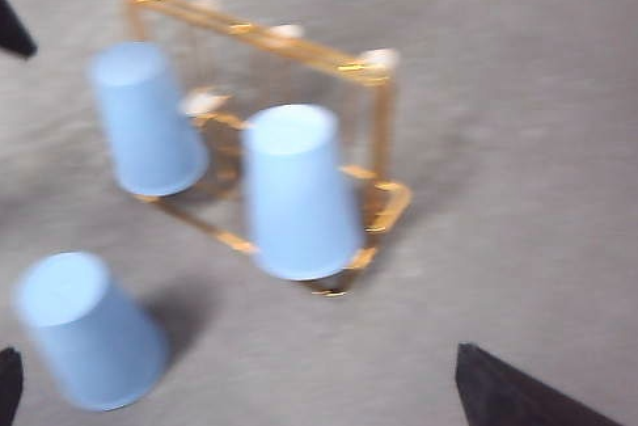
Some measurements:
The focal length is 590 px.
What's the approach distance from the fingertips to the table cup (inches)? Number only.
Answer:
8.8
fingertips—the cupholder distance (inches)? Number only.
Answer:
11.5
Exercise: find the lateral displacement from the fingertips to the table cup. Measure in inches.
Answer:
left 3.7
